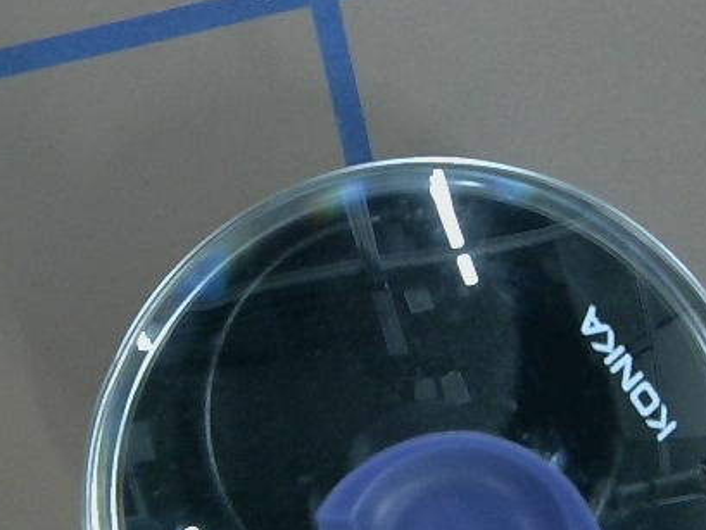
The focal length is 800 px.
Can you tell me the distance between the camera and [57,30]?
28.4 cm

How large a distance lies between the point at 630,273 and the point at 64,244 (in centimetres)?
19.3

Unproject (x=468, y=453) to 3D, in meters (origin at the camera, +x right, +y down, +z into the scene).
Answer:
(0.022, 0.035, 0.150)

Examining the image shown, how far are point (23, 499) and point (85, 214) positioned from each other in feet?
0.351

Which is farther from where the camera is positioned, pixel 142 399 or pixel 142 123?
pixel 142 123

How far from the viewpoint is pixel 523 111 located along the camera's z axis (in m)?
0.286

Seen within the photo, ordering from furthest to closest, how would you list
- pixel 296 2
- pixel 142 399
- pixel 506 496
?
pixel 296 2 → pixel 142 399 → pixel 506 496

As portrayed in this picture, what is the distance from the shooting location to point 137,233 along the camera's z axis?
288mm

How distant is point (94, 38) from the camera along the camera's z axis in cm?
28.4

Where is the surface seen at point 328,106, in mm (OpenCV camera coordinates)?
(-9, -57, 285)

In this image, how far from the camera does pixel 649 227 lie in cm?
28.9

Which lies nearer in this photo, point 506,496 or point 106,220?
point 506,496

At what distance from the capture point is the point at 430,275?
0.238m

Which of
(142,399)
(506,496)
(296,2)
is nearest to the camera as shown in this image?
(506,496)

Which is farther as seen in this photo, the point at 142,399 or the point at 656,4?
the point at 656,4

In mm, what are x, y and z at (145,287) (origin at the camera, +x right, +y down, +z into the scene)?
(-75, 8, 290)

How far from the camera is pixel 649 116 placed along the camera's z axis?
28.6 cm

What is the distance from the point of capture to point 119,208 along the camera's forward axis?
11.32 inches

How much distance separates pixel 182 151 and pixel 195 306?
0.273 ft

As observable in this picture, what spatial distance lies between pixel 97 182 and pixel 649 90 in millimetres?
200

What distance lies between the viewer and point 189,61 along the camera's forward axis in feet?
0.933

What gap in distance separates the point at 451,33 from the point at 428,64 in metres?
0.013

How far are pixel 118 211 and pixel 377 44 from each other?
11.0 centimetres
